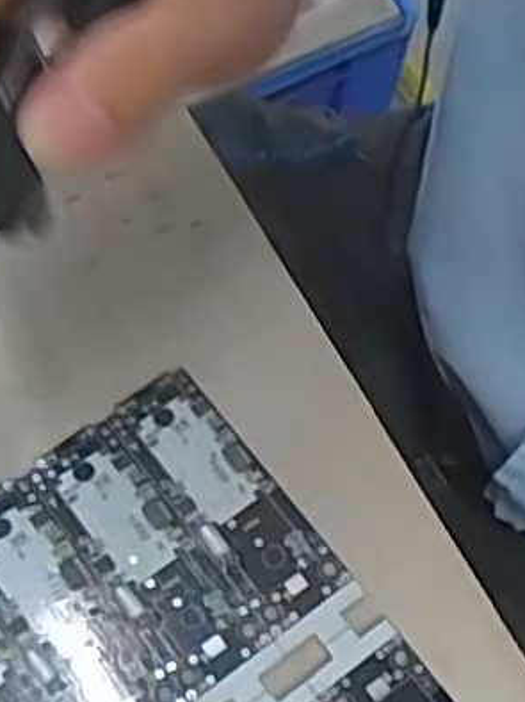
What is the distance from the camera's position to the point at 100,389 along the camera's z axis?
32.3 centimetres

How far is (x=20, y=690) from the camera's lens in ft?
0.895

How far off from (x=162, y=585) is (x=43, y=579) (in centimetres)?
3.2

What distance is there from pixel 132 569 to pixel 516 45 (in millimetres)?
210

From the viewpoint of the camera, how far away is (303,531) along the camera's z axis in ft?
0.971

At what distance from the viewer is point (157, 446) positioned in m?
0.305

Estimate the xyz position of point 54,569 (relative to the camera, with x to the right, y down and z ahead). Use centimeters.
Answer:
(-5.6, 5.9, 28.7)

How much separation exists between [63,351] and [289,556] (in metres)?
0.092

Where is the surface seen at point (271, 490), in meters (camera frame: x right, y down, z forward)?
(0.002, 0.039, 0.301)

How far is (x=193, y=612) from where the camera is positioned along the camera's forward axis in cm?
28.5

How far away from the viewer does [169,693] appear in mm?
275

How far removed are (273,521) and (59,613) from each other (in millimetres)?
63

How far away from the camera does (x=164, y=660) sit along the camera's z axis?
0.915 feet

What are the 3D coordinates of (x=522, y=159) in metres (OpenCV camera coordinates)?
(0.088, -0.065, 0.372)

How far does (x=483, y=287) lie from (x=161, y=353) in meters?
0.142

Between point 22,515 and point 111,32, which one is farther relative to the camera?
point 22,515

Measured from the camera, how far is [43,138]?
22.0 cm

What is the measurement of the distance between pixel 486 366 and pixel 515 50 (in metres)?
0.126

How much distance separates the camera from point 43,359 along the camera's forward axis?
319 mm
